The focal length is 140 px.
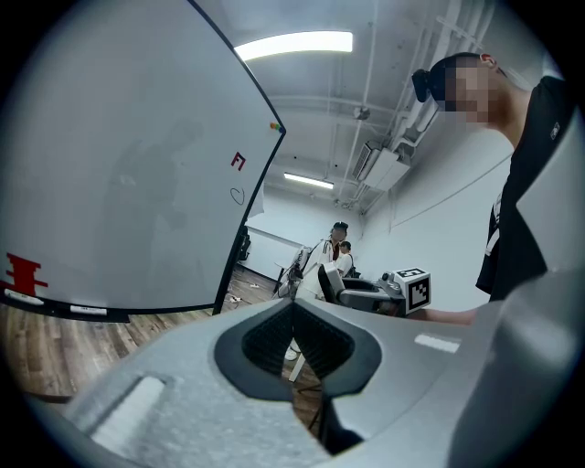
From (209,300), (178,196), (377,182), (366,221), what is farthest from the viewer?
(366,221)

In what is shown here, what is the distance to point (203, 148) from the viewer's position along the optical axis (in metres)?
0.347

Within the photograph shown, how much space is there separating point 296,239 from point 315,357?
13.391 ft

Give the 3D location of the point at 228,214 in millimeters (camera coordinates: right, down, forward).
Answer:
(-248, -69, 505)

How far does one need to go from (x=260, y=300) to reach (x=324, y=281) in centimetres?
320.1

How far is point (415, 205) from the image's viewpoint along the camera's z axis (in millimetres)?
1662

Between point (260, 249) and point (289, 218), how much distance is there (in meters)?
1.324

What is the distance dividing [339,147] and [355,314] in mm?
3226

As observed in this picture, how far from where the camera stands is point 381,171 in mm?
2046

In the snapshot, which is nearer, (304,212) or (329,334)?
(329,334)

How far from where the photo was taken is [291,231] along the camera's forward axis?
13.897ft

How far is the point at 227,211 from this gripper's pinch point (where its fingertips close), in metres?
0.481

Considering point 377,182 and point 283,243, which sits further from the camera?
point 283,243

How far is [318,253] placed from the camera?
151.7 centimetres

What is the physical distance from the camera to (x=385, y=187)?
239.1 centimetres

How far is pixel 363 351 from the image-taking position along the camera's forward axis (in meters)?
0.042

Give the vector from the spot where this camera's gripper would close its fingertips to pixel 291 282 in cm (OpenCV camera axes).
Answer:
(-2.8, 51.8, 138.2)

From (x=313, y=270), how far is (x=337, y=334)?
4.844 ft

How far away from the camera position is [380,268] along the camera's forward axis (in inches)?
89.84

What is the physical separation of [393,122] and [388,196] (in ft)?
5.444

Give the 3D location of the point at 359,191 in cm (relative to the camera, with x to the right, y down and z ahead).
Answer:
(170.1, -103.6, 324.3)

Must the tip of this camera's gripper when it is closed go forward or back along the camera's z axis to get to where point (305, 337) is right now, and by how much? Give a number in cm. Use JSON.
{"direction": "back", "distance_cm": 2.6}

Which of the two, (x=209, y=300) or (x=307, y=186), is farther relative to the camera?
(x=307, y=186)

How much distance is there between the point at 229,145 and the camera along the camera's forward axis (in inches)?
16.63

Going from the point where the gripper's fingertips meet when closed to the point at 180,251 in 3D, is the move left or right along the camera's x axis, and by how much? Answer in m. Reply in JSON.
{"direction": "left", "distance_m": 0.364}

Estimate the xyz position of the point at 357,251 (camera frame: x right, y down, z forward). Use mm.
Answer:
(1923, 587, 3844)

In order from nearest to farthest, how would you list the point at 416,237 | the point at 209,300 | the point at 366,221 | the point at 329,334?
the point at 329,334 → the point at 209,300 → the point at 416,237 → the point at 366,221
